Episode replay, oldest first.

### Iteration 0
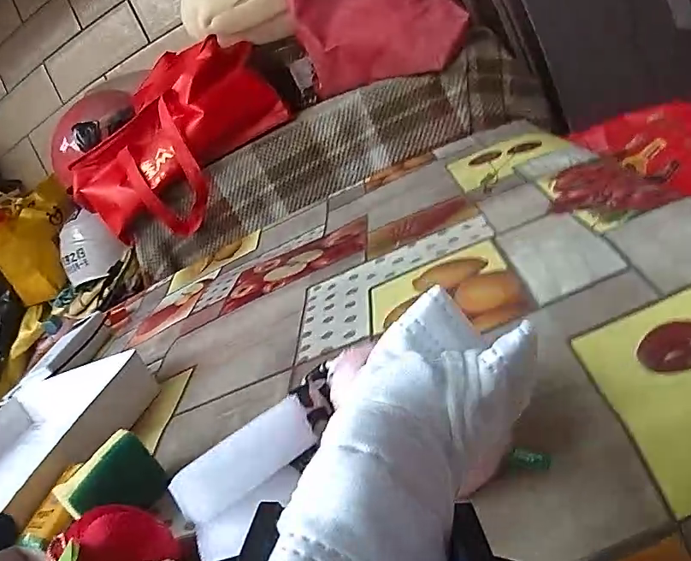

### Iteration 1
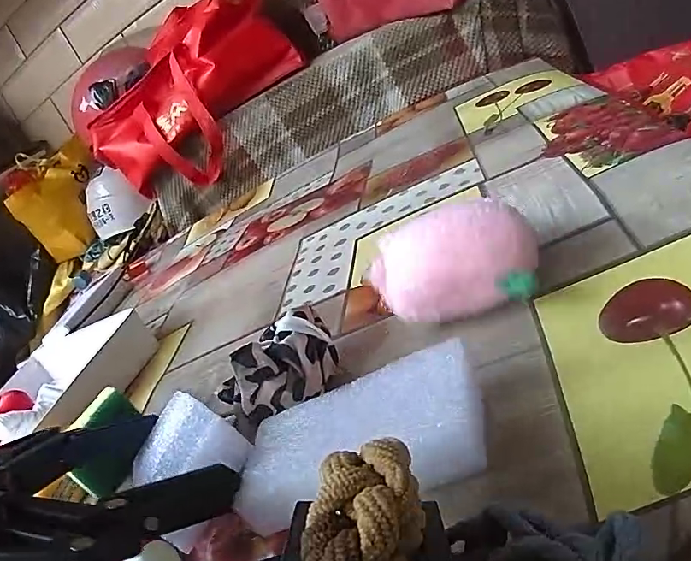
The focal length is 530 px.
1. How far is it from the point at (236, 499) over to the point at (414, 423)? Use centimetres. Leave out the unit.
7.3
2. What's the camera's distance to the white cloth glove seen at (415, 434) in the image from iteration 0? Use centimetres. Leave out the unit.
10.5
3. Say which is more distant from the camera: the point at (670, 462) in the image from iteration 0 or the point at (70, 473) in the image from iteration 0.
point at (70, 473) in the image from iteration 0
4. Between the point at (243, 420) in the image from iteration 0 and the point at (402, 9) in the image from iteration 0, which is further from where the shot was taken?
point at (402, 9) in the image from iteration 0
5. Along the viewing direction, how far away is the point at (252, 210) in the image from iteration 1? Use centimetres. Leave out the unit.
68.1
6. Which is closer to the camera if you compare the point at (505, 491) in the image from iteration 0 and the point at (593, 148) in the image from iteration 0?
point at (505, 491) in the image from iteration 0
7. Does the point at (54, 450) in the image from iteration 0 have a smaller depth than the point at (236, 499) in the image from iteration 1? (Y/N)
N.
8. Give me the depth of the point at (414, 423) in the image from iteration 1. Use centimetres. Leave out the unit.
15.8
